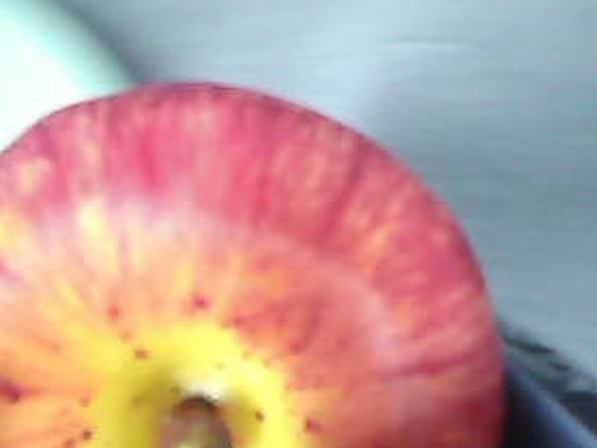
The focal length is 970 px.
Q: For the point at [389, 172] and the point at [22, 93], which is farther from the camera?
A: the point at [22, 93]
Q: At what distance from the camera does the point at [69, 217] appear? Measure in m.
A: 0.090m
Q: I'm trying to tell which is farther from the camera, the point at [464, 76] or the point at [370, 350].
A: the point at [464, 76]
